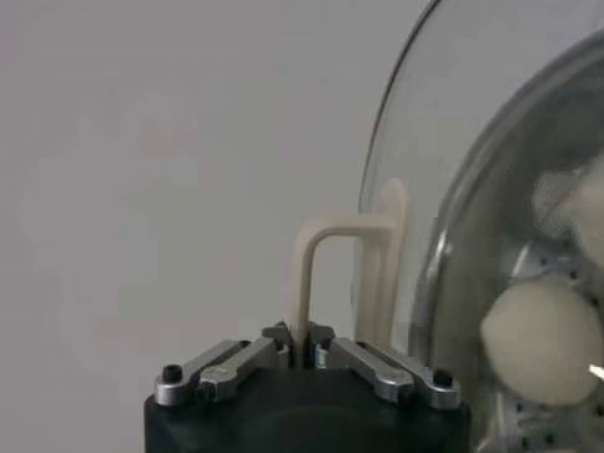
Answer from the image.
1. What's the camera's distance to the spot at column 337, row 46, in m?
0.441 m
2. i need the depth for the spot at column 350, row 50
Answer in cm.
44.3 cm
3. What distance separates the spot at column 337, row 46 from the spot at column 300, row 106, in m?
0.074 m
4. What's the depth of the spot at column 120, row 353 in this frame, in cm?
48.5 cm
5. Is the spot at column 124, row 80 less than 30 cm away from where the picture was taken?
no
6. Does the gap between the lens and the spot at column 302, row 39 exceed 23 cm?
yes
